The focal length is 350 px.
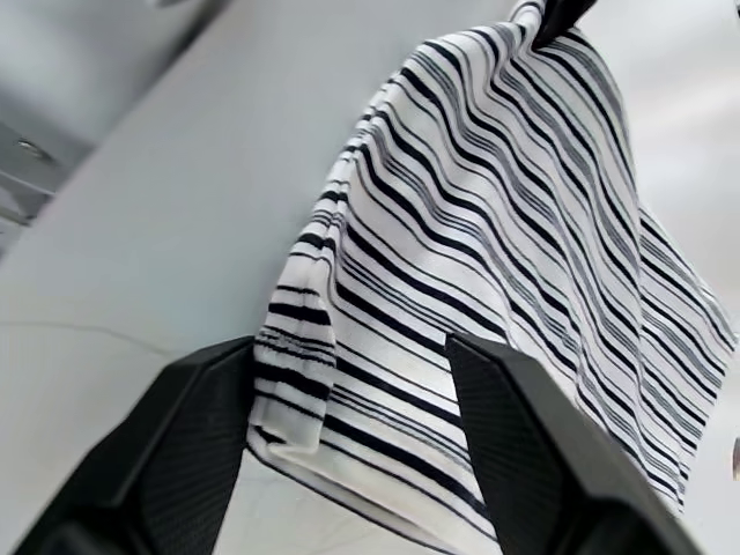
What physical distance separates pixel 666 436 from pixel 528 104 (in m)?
0.232

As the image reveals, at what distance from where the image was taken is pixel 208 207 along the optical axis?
103mm

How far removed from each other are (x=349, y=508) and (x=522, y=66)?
7.41 inches

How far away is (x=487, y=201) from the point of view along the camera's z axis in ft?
0.485

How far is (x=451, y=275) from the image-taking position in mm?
125

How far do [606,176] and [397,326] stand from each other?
155 mm

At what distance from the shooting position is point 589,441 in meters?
0.056

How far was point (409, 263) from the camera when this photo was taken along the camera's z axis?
0.386 feet

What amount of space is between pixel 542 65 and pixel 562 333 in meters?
0.123

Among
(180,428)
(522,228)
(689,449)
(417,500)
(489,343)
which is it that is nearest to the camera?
(180,428)

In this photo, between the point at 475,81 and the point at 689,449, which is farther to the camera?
the point at 689,449

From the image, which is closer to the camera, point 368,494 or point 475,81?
point 368,494

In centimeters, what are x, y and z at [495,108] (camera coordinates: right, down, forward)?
(5.4, -8.3, 14.9)

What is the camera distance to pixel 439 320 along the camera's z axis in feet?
0.396

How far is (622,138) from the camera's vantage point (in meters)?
0.181

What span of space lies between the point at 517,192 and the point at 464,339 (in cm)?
9.6

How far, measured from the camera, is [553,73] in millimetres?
160

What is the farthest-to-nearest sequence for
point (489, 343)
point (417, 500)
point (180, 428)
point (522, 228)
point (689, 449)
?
point (689, 449) > point (522, 228) > point (417, 500) > point (489, 343) > point (180, 428)

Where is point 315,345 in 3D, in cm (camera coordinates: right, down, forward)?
(-1.3, 1.1, 9.0)

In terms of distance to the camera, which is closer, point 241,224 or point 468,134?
point 241,224

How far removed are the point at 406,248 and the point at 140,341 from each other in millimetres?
83

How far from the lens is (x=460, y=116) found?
0.453 ft

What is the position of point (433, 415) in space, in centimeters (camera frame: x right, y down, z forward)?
(2.3, 3.8, 12.0)
